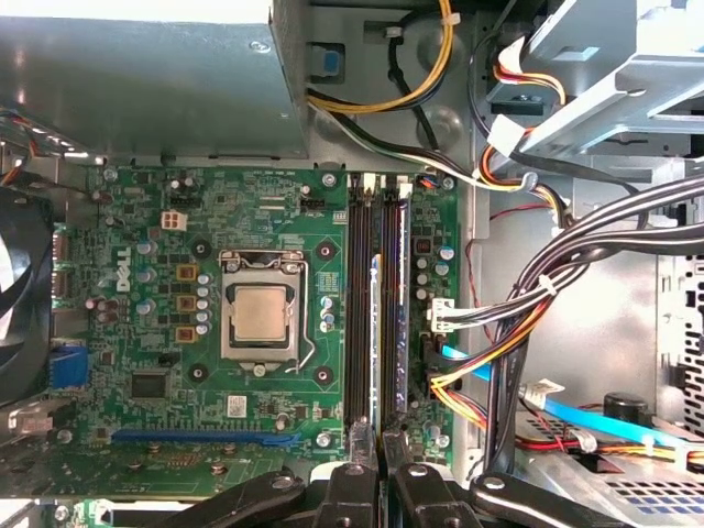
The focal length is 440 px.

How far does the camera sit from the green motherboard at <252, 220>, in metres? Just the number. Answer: 0.267
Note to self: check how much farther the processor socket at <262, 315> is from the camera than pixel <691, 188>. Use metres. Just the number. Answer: 0.080
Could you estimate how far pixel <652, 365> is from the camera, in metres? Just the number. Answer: 0.291
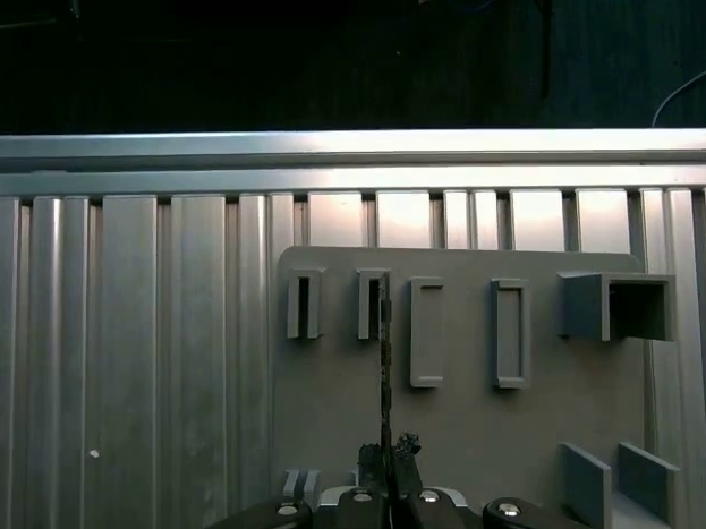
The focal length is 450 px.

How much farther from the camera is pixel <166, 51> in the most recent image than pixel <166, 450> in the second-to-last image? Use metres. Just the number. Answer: 0.876
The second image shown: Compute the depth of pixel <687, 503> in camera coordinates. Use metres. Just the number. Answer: 0.251
